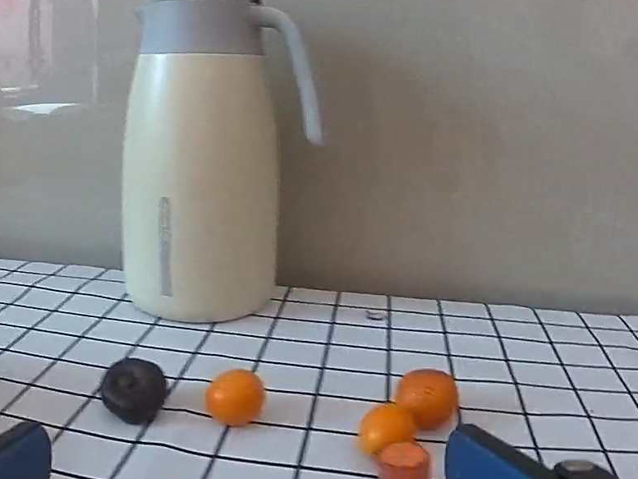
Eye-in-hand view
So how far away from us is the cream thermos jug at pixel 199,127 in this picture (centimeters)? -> It's about 45.1 cm away.
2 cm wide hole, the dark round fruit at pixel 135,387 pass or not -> No.
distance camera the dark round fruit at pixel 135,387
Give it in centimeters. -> 36.1 cm, roughly.
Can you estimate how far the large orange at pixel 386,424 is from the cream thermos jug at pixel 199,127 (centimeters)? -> That's roughly 25.8 cm.
